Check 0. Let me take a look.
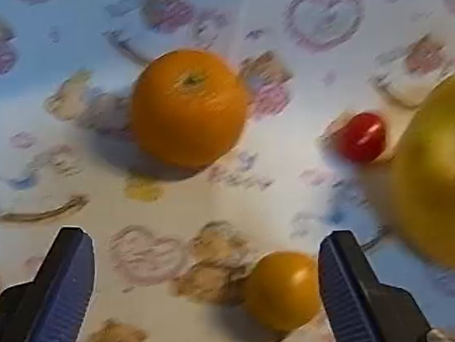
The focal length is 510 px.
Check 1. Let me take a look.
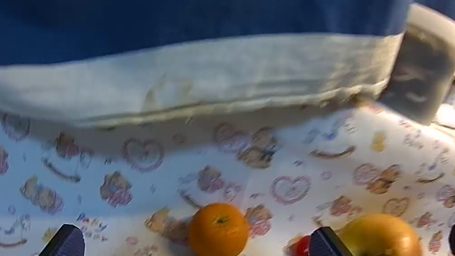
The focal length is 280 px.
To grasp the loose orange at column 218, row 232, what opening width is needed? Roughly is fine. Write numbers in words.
fifty-two millimetres
